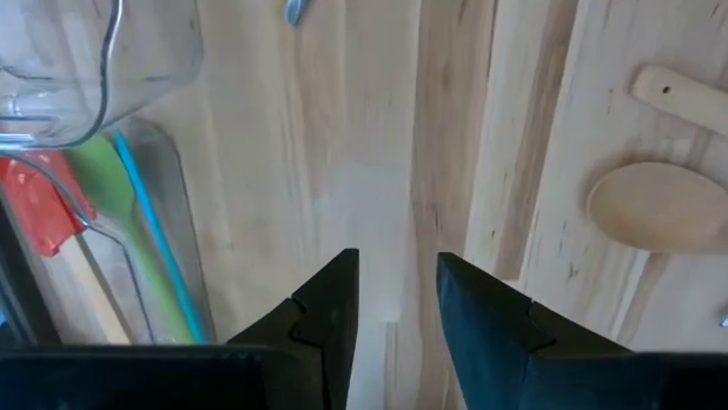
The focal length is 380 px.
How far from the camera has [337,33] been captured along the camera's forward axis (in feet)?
0.753

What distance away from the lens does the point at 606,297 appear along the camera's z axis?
294 millimetres

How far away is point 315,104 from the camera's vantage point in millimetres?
248

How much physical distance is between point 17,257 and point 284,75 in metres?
0.279

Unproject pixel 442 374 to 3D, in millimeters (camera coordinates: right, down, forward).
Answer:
(70, 152, 340)

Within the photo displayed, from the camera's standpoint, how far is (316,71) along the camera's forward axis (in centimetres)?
23.9

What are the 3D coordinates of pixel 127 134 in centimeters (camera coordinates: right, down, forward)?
(-16.6, -4.9, 26.6)

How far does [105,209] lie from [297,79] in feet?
0.604

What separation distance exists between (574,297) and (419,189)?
0.501 feet

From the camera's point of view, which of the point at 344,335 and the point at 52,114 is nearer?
the point at 344,335

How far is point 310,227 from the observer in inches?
11.31

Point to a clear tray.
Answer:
(178, 207)

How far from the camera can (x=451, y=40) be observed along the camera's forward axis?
0.744 feet

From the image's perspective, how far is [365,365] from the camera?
343 millimetres

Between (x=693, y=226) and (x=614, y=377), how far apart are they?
11.48 inches

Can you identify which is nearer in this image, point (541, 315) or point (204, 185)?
point (541, 315)

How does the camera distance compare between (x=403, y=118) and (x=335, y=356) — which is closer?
(x=335, y=356)

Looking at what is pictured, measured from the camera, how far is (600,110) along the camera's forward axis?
0.237 m
